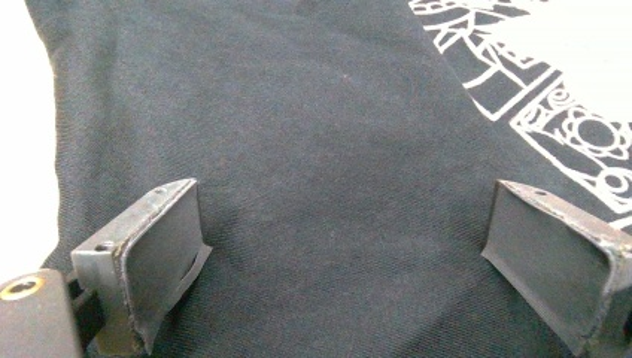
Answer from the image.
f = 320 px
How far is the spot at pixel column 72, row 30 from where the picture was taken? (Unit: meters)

about 0.143m

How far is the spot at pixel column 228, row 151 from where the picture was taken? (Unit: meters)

about 0.104m

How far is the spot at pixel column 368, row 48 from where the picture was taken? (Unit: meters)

about 0.131m

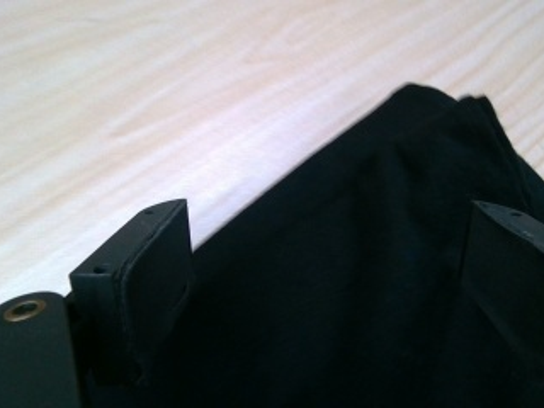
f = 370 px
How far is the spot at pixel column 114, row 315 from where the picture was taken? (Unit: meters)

about 0.069m

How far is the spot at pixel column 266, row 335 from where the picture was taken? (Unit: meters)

about 0.120m

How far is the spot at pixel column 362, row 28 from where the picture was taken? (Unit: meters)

about 0.200m

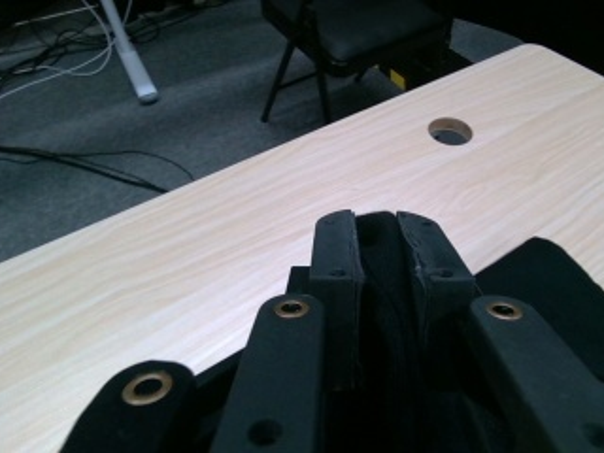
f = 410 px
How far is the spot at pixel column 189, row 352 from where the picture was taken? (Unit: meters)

about 0.310m

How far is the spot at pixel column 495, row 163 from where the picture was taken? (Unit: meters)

about 0.413m

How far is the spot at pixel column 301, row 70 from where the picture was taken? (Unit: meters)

about 1.642m

